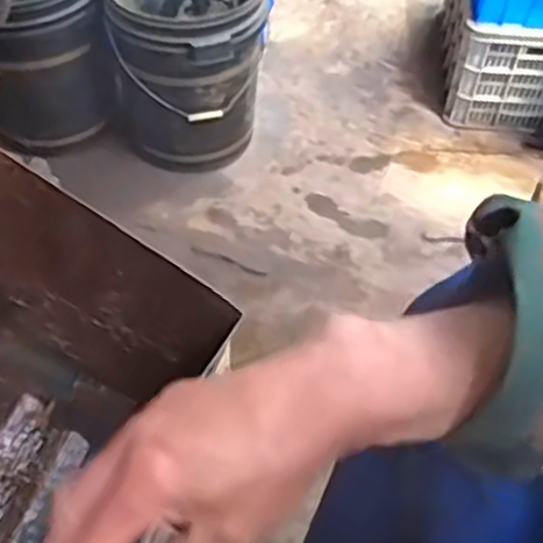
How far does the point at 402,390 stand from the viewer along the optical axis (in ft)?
1.039

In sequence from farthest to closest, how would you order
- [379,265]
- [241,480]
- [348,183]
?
[348,183], [379,265], [241,480]

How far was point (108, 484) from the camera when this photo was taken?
1.084 feet

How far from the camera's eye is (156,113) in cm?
190.4

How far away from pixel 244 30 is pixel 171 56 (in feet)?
0.567

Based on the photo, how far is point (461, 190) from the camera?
1895 mm

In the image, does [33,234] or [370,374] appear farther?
[33,234]

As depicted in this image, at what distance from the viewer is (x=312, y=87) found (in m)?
2.230

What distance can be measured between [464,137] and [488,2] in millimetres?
371

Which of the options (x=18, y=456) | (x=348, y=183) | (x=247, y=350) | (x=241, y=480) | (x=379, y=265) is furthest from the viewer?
(x=348, y=183)

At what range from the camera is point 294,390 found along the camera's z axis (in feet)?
1.036

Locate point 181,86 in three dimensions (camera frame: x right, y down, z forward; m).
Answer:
(-0.210, -0.429, 1.741)

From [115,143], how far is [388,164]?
706 millimetres

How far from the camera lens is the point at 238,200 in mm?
1902

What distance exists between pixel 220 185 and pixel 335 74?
584mm

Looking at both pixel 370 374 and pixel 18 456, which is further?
pixel 18 456

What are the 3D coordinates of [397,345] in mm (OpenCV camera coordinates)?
(53, 32, 326)

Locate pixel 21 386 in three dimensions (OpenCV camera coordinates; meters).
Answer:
(-0.222, 0.102, 0.643)

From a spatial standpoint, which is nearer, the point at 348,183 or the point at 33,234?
the point at 33,234

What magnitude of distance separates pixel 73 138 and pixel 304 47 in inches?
35.24

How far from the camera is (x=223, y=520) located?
0.321 metres

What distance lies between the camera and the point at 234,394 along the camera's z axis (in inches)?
12.83

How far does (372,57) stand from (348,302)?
980 millimetres
